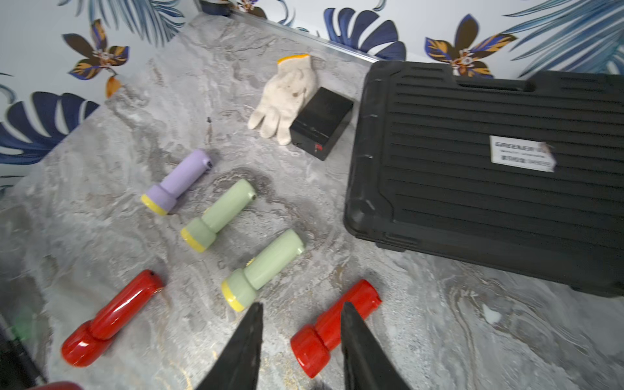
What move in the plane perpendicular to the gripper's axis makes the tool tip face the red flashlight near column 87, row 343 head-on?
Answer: Pointing the fingers straight at the red flashlight near column 87, row 343 calls for a shift of 284 mm left and 208 mm down.
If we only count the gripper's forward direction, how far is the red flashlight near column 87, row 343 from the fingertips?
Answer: The axial distance from the jaws to the red flashlight near column 87, row 343 is 108 mm.
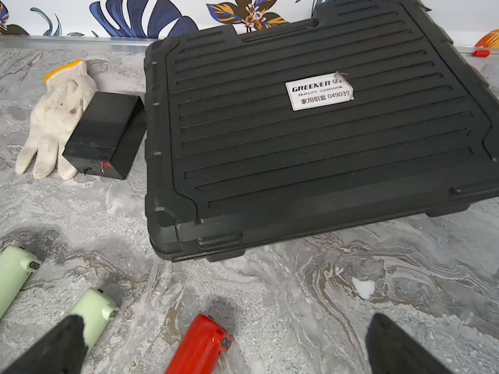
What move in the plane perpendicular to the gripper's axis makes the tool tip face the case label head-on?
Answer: Pointing the fingers straight at the case label calls for a shift of 103 mm right and 18 mm up.
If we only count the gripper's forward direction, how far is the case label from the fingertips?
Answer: The axial distance from the jaws to the case label is 255 mm.
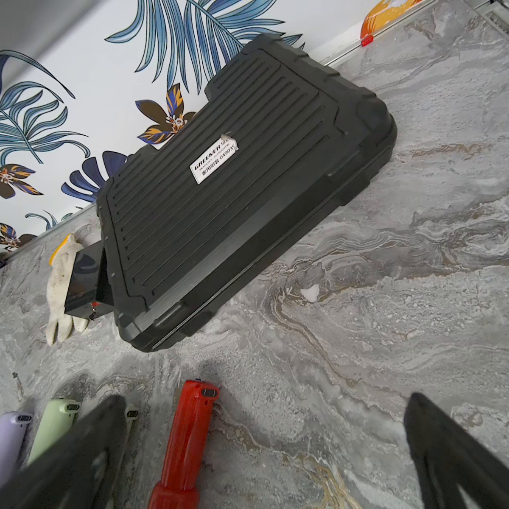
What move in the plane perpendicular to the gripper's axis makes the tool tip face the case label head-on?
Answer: Pointing the fingers straight at the case label calls for a shift of 63 mm left and 30 mm up.
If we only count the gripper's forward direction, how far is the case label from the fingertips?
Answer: The axial distance from the jaws to the case label is 302 mm.
